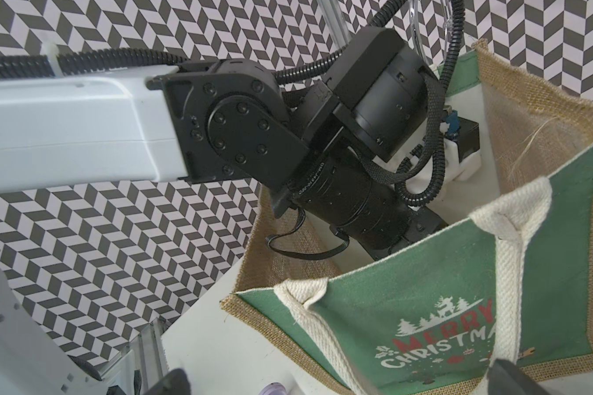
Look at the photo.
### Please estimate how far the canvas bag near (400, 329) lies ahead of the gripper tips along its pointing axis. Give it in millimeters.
88 millimetres

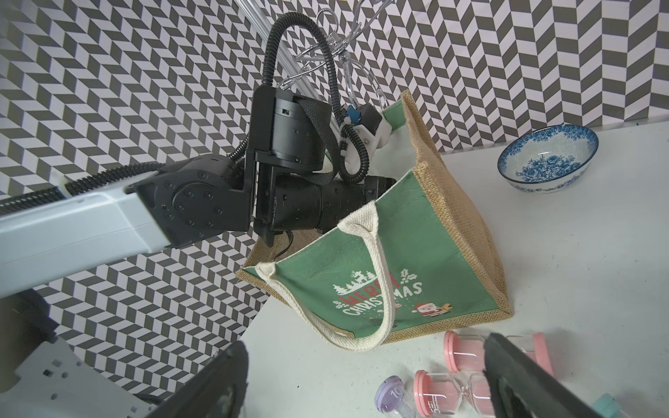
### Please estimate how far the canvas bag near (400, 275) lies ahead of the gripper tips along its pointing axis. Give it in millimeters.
140 millimetres

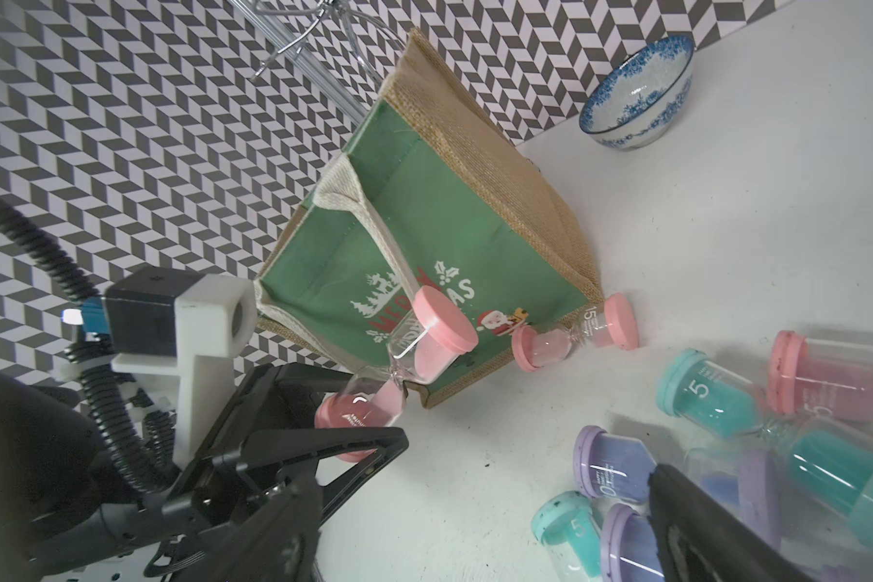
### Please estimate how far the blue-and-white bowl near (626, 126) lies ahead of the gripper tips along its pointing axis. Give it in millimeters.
336 millimetres

